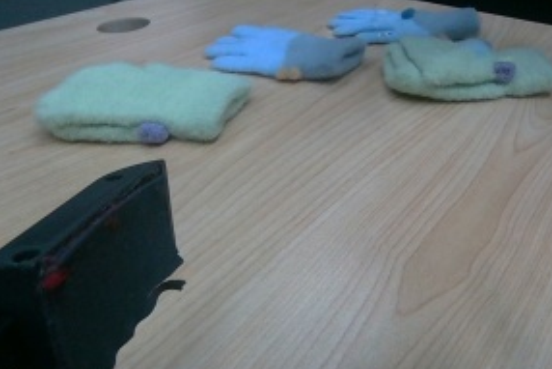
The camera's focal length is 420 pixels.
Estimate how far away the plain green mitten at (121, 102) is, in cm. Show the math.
Physical span ≈ 11.3 cm
Opposite edges: (39, 99), (240, 107)
Apparent span = √((240 - 39)² + (107 - 99)²) = 201 px
Depth = focal length · physical span / apparent span = 420 · 11.3 / 201 = 23.6 cm
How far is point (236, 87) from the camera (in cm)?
25.8
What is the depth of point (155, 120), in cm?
23.5
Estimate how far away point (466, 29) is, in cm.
35.8
